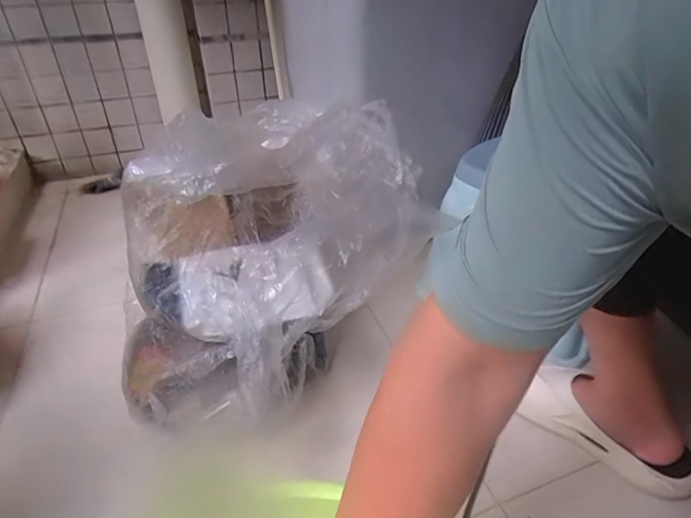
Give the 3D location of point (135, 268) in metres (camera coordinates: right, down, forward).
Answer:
(-0.269, 0.013, 0.581)

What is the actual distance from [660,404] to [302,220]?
1.651ft

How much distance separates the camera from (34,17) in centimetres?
110.7

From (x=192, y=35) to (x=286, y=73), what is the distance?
41.9cm

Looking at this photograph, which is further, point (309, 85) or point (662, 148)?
point (309, 85)

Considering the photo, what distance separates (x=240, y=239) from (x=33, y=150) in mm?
941

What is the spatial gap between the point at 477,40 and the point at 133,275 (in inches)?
30.79

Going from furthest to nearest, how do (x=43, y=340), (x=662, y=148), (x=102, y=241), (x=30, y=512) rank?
(x=102, y=241) → (x=43, y=340) → (x=30, y=512) → (x=662, y=148)

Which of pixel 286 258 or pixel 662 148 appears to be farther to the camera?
pixel 286 258

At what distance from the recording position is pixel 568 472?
23.08 inches

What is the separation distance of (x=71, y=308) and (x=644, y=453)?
951 millimetres

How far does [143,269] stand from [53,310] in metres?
0.420

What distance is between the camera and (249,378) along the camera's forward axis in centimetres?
50.2

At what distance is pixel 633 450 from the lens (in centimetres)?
55.0

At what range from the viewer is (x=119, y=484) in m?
0.532

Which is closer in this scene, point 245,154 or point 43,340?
point 245,154

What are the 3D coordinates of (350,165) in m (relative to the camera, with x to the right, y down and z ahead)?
(0.008, -0.143, 0.696)

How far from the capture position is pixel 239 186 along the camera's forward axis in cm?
60.1

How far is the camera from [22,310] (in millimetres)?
844

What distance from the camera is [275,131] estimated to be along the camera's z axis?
2.361 ft

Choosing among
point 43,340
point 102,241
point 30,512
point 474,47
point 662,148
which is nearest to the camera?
point 662,148

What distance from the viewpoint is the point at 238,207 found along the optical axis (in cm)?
65.0

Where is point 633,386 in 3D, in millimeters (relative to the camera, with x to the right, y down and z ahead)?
(344, 152, 542)
